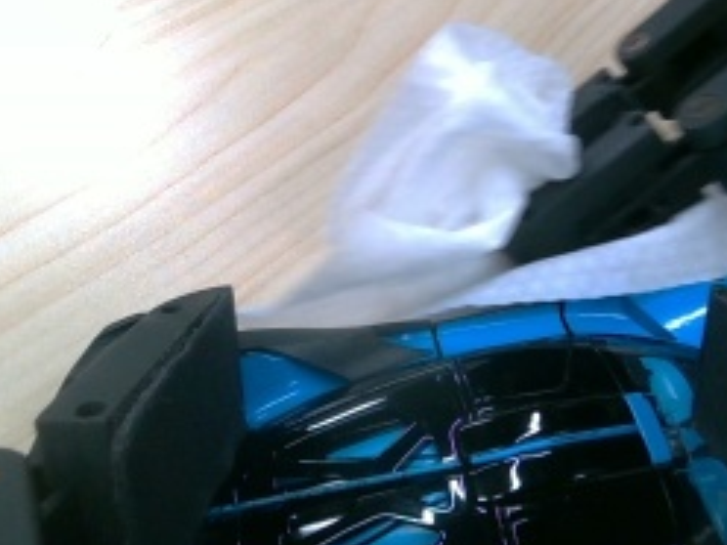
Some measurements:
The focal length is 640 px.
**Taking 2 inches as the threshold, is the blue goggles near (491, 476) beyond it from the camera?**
Yes

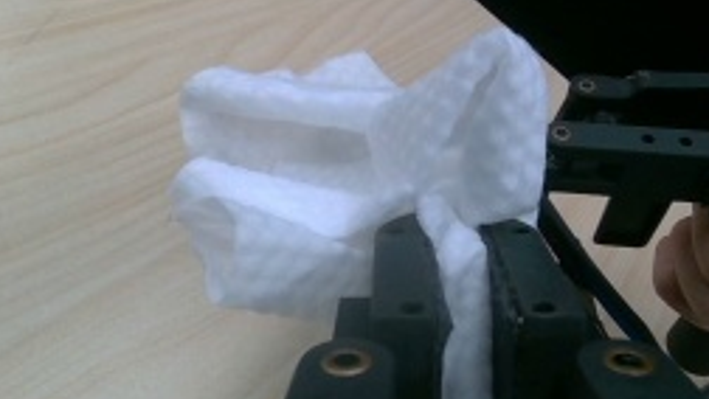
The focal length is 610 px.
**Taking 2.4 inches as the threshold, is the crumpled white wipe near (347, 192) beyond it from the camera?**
Yes

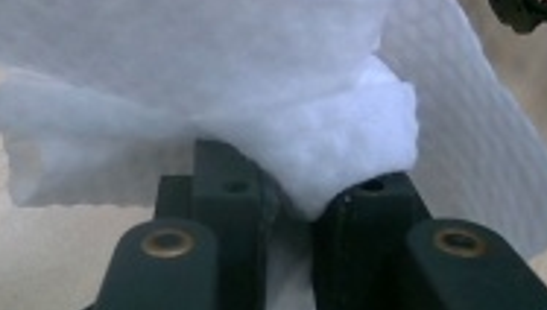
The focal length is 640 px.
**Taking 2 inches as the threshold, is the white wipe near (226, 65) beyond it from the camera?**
Yes

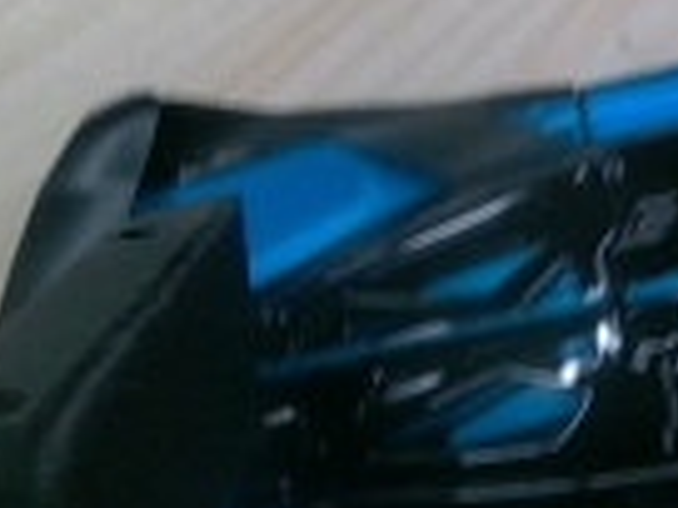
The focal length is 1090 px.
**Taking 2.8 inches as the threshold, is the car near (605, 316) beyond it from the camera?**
Yes

